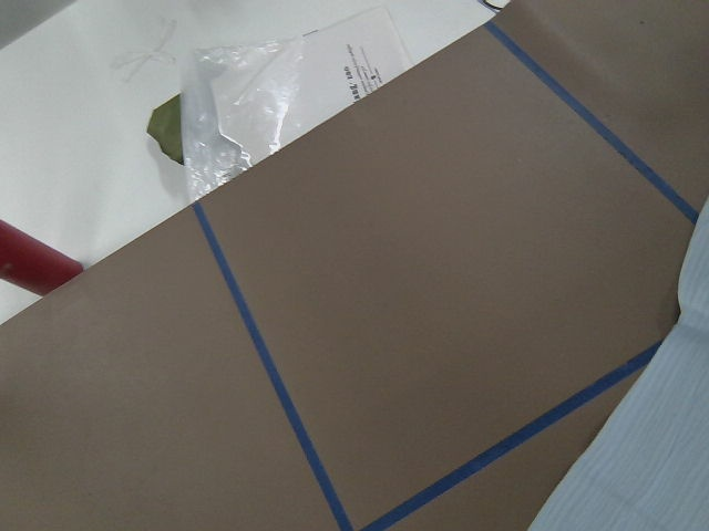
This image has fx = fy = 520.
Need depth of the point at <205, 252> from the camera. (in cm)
~55.7 centimeters
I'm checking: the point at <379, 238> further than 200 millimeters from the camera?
yes
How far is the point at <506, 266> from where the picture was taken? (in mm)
~473 millimeters
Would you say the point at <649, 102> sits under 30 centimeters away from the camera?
no
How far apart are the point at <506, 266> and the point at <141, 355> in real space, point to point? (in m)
~0.375 meters
